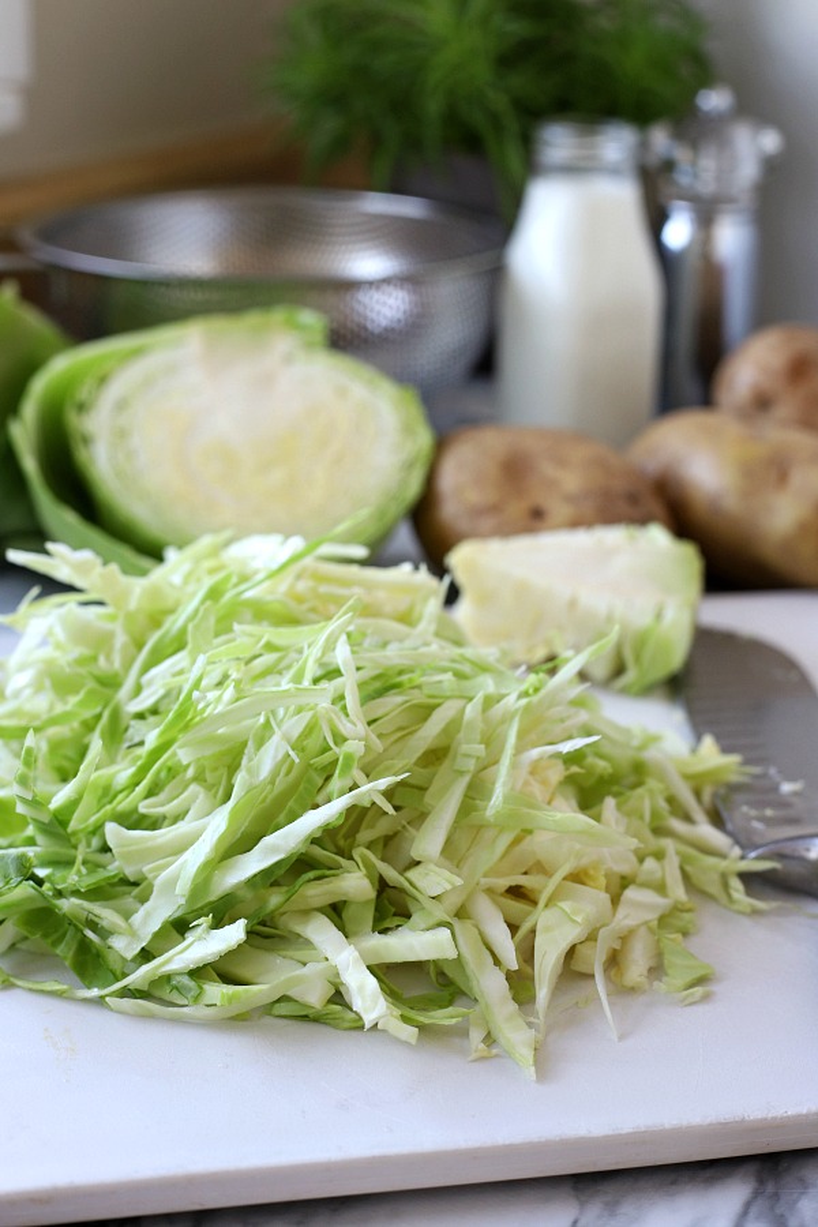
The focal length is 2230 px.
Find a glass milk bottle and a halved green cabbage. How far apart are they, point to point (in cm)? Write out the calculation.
Glass milk bottle: at (581, 289), depth ≈ 101.6 cm
Halved green cabbage: at (221, 435), depth ≈ 91.5 cm
Difference in the image plane ≈ 17.3 cm
Depth difference = 101.6 - 91.5 = 10.1 cm
Distance = √(difference in the image plane² + depth difference²) = √(17.3² + 10.1²) = 20.0 cm
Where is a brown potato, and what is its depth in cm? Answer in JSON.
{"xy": [526, 486], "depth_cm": 91.1}
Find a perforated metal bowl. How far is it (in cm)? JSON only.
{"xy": [284, 256], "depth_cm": 113.6}
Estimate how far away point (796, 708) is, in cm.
79.9
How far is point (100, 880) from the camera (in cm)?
68.1
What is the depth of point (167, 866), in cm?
67.8
